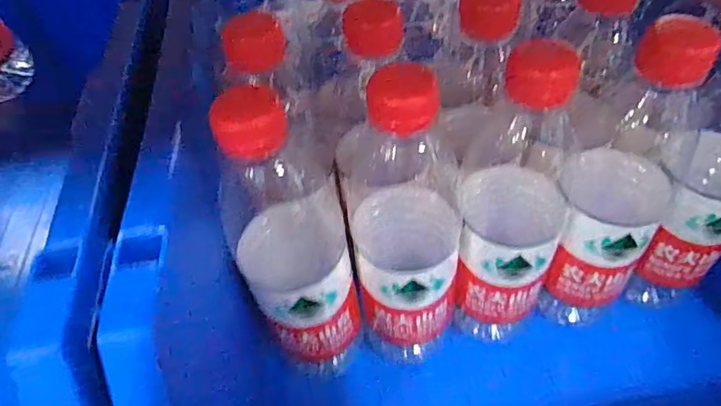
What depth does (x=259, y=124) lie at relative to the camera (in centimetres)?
21.7

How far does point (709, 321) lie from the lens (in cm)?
37.6

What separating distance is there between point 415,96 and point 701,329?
0.325 metres

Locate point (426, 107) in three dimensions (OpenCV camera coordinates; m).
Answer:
(0.029, -0.041, 0.216)

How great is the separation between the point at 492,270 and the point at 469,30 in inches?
5.46

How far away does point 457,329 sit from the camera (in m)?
0.374

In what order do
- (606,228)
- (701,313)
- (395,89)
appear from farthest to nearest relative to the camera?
(701,313)
(606,228)
(395,89)

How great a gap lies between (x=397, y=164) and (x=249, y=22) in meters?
0.108

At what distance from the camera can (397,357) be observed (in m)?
0.367

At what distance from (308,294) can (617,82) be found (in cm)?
22.1

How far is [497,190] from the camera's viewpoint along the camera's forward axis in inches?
11.93

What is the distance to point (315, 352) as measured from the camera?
0.320 m

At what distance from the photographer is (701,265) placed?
0.331 m

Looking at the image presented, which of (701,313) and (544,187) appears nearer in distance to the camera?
(544,187)

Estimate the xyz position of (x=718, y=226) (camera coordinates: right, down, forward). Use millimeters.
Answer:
(216, 14, 301)

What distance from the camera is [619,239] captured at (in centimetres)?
28.8

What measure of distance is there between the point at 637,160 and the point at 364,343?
216 mm

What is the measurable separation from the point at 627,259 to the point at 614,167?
0.057 metres

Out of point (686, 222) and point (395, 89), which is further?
point (686, 222)

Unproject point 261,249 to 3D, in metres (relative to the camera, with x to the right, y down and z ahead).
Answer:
(-0.059, 0.028, 0.299)

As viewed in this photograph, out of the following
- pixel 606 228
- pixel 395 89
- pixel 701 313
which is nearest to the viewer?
pixel 395 89

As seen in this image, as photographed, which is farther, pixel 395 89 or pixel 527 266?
pixel 527 266

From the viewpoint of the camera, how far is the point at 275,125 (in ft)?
0.720
